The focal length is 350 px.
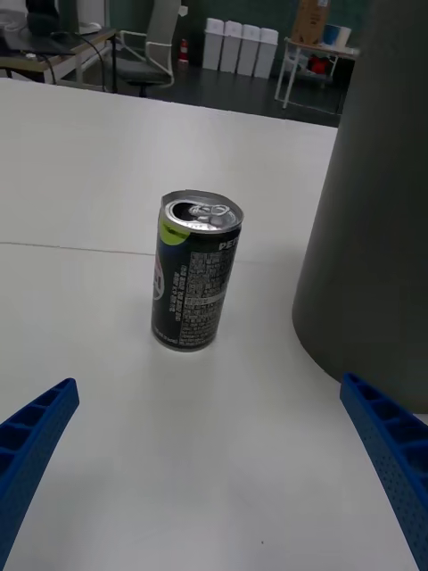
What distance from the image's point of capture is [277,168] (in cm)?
58.9

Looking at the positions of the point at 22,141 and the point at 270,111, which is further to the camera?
the point at 270,111

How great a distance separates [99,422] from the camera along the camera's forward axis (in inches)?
8.30

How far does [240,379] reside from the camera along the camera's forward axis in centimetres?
25.1

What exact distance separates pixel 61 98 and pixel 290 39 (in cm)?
422.8

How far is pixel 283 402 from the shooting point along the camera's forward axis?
24.2cm

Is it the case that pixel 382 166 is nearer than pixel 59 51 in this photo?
Yes

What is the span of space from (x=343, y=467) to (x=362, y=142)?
0.191m

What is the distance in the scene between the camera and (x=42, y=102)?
67.6 cm

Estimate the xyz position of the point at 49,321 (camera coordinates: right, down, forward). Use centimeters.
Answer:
(-12.4, 2.6, 26.4)

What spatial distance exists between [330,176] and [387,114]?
0.196 feet

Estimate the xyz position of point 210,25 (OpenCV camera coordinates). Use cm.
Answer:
(-2.6, -348.5, 462.0)

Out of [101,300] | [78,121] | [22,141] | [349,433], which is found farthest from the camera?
[78,121]

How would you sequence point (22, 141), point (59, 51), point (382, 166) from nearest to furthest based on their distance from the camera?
point (382, 166) → point (22, 141) → point (59, 51)

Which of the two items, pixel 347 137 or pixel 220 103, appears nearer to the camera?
pixel 347 137

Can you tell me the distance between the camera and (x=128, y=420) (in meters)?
0.215

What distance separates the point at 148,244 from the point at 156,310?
130 mm

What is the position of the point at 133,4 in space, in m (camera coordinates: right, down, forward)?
(-0.895, -3.180, 3.910)

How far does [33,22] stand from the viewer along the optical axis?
1525mm

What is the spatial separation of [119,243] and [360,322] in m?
0.240

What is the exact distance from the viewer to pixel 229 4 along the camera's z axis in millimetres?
4552

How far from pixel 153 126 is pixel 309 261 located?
0.522 metres

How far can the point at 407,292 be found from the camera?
0.197 metres
